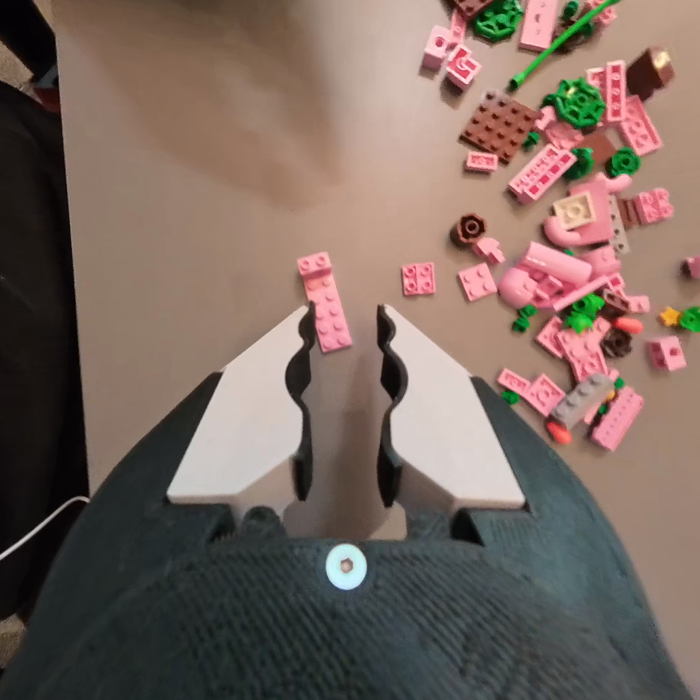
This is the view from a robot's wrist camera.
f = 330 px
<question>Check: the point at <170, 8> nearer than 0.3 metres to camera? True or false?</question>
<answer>true</answer>
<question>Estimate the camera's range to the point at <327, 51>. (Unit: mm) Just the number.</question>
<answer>177</answer>
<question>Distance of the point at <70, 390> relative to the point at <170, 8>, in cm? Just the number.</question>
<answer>21.4</answer>
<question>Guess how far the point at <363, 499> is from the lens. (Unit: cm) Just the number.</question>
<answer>17.9</answer>
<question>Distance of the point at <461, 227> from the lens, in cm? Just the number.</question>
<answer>17.4</answer>
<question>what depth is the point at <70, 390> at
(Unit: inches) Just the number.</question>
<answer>6.9</answer>
